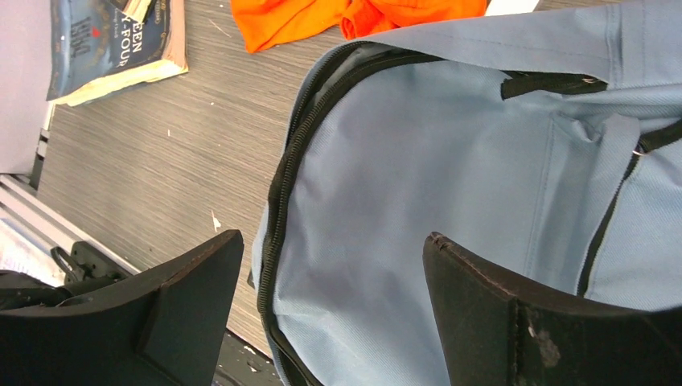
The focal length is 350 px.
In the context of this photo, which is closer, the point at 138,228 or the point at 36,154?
the point at 138,228

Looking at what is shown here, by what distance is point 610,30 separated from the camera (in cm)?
20.2

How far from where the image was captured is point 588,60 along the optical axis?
19.8 centimetres

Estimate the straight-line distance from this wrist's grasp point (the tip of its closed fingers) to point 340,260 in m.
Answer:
0.075

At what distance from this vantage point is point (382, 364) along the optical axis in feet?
0.746

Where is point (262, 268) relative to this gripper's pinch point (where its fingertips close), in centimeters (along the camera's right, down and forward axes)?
(-4.2, 2.5, 6.1)

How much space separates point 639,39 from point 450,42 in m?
0.104

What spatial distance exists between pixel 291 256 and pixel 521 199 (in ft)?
0.506

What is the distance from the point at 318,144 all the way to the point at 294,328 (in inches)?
4.73

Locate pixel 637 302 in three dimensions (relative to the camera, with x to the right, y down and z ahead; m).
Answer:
(0.177, 0.062, 0.202)

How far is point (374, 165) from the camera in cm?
21.8

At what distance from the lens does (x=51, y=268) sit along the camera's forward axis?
1.578 feet

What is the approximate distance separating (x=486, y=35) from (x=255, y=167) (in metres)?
0.233

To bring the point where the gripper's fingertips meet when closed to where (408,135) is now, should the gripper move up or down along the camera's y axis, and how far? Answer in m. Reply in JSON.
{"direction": "up", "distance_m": 0.058}

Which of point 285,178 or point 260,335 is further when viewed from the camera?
point 260,335

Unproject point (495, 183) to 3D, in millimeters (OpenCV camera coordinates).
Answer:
(107, -9, 234)

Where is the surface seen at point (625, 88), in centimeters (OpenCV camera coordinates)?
(16.2, -6.1, 19.3)

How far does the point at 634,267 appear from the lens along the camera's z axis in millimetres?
202

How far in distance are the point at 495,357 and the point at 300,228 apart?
139 millimetres

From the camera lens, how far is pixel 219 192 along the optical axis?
367 mm

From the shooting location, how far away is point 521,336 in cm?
7.1

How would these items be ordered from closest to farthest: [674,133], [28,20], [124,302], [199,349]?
1. [124,302]
2. [199,349]
3. [674,133]
4. [28,20]

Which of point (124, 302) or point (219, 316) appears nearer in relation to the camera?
point (124, 302)

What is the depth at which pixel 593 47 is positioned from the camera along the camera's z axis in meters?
0.201

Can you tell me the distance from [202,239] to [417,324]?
24.9 centimetres

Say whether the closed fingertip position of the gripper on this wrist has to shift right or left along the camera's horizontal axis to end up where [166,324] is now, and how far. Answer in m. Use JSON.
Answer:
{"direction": "left", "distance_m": 0.039}

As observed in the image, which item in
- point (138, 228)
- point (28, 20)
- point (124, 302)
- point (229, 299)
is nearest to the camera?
point (124, 302)
